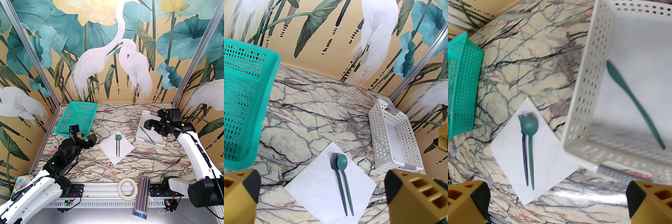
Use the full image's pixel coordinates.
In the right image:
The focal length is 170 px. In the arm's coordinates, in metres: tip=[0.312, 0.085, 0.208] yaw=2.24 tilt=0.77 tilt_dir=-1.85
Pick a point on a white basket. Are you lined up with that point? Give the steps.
White basket: pixel (578, 87)
Where the gripper would land if it went straight down: (620, 139)
Gap right in the picture: about -0.046 m
Gap up in the picture: about 0.082 m
Picture right, in the arm's axes = (cos(yaw), sin(yaw)) = (cos(2.24), sin(2.24)) = (-0.620, 0.784)
Picture up, in the arm's axes = (-sin(yaw), cos(yaw)) = (-0.784, -0.620)
Move = gap right * picture right + gap up * picture up = -0.046 * (-0.620, 0.784) + 0.082 * (-0.784, -0.620) = (-0.036, -0.087) m
Target = tip + move = (0.312, 0.085) + (-0.036, -0.087) = (0.276, -0.002) m
Distance to move = sqrt((-0.036)^2 + (-0.087)^2) = 0.094 m
Lined up (within 0.02 m)? 0.094 >= 0.02, so no
